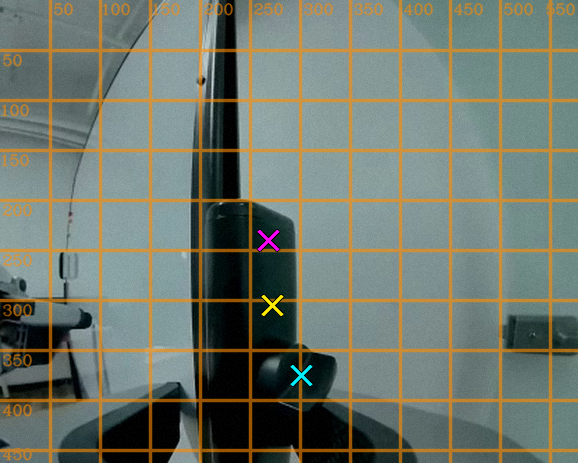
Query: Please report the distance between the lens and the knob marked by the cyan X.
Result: 0.050 meters
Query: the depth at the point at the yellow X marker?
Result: 0.057 meters
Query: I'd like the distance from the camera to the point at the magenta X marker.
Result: 0.062 meters
